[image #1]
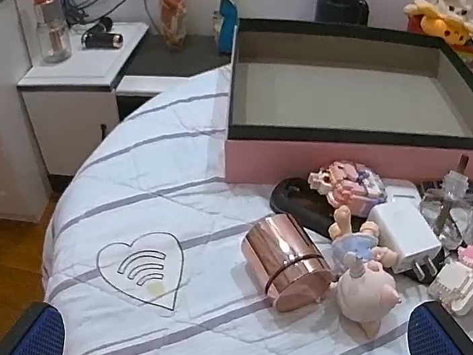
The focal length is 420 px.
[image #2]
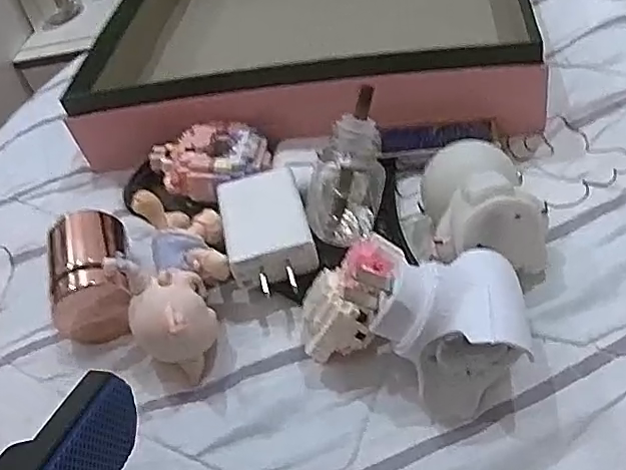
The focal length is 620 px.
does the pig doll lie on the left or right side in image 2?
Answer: Left.
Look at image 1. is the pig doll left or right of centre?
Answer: Right.
